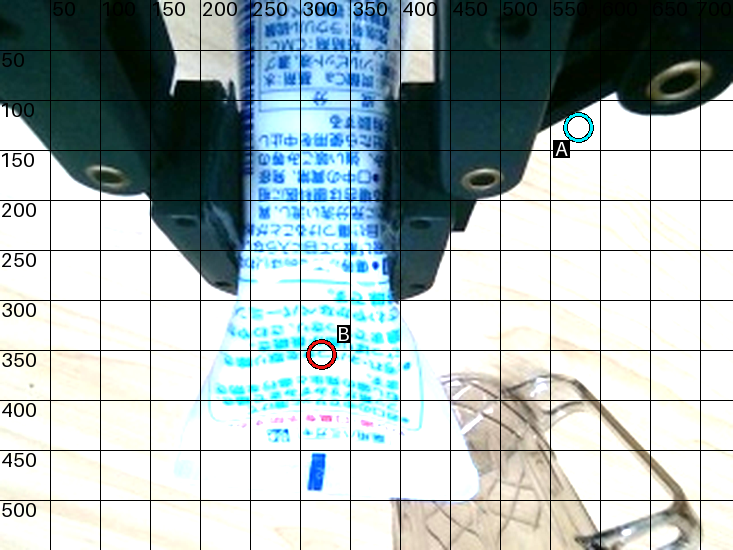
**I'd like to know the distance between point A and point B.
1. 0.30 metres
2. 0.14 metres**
2. 0.14 metres

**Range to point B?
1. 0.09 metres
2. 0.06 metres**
1. 0.09 metres

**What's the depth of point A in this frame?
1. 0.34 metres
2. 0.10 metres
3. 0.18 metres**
3. 0.18 metres

